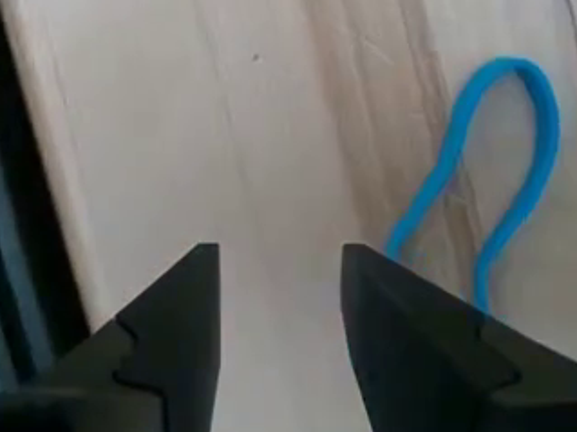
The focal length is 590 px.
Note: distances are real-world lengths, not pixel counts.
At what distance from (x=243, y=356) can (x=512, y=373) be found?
83mm

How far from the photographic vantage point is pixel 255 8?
4.89 inches

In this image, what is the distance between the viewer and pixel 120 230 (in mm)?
139

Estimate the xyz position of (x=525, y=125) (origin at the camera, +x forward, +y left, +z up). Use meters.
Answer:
(0.122, -0.047, 0.018)

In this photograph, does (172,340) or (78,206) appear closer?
(172,340)

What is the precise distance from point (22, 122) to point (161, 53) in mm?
41

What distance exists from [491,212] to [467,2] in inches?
1.69

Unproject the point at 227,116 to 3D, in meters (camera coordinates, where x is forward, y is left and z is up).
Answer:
(0.130, 0.014, 0.022)

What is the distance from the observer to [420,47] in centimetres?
12.1

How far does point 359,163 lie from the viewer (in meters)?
0.128

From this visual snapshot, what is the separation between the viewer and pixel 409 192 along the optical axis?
0.127 m

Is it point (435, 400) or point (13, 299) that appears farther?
point (13, 299)

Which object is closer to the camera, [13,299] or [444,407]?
[444,407]

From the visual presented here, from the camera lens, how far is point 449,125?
123 millimetres

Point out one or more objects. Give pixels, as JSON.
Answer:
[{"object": "light-blue band", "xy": [543, 149]}]

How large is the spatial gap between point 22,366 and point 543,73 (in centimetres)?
13.6

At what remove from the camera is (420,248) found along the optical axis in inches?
5.09

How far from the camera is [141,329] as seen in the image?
70 millimetres
